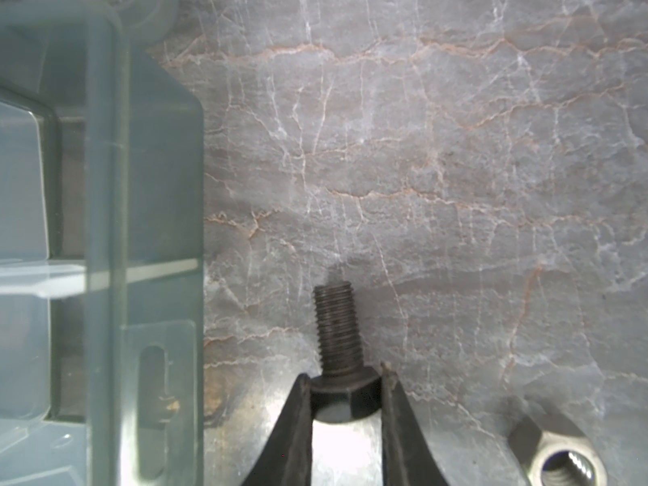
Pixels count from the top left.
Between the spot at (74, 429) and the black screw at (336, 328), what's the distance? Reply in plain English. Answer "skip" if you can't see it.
Approximately 4.5 inches.

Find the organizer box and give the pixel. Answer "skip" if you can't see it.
(116, 189)

